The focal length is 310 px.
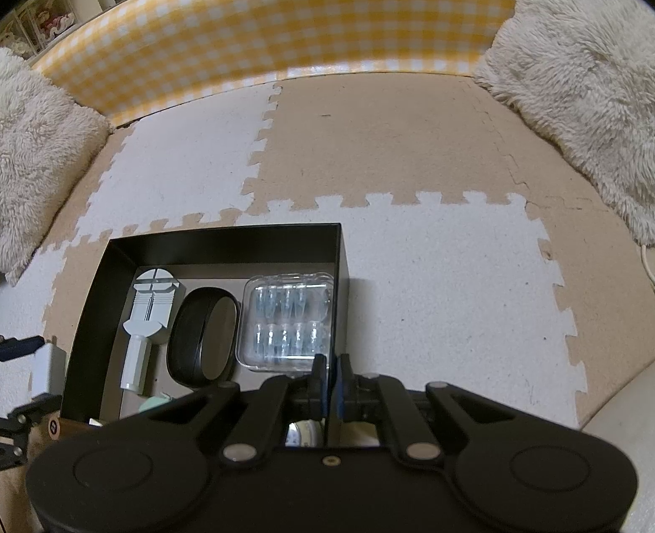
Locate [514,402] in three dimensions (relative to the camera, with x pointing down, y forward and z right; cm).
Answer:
(9.6, 18.0, 13.4)

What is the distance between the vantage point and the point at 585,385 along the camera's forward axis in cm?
17.2

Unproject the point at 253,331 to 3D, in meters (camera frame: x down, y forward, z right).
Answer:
(0.048, 0.227, -0.055)

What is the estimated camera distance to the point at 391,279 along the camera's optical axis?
0.24 meters

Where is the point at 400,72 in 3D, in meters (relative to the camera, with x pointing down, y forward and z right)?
(-0.315, 0.426, 0.115)

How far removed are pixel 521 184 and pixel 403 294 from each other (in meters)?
0.19

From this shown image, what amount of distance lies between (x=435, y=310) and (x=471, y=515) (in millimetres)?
199

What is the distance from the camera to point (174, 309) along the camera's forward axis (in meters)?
0.24

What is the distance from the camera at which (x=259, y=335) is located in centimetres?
22.6

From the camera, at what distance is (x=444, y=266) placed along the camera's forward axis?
0.24 meters

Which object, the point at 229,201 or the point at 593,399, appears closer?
the point at 593,399

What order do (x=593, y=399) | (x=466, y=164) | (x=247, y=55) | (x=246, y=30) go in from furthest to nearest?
(x=247, y=55), (x=246, y=30), (x=466, y=164), (x=593, y=399)

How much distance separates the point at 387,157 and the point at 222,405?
299mm

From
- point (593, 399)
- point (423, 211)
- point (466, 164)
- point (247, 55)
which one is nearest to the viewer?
point (593, 399)

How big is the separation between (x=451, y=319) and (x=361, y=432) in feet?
0.35

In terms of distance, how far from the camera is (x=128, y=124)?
491 mm

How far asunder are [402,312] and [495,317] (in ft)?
0.25

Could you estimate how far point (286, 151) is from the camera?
343mm

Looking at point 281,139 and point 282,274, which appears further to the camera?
point 281,139

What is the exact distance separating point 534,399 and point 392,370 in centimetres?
11.3

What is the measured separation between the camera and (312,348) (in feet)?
0.70

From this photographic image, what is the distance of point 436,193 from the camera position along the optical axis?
0.930 ft
